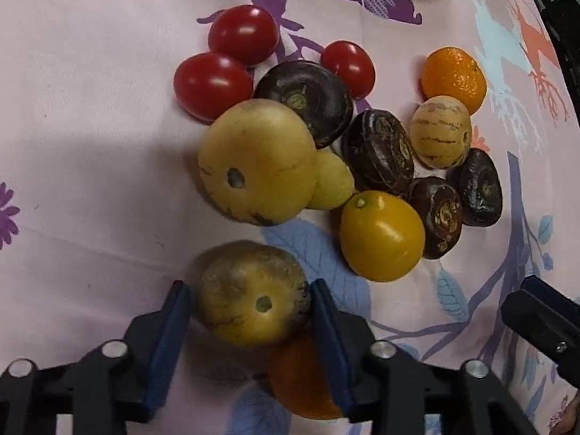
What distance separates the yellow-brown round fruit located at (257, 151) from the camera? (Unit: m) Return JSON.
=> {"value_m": 0.102}
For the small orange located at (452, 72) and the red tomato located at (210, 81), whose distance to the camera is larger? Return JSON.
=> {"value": "small orange"}
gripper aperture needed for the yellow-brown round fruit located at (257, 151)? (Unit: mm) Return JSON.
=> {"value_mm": 42}
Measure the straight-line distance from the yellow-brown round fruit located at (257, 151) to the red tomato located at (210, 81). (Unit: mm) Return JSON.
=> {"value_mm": 39}
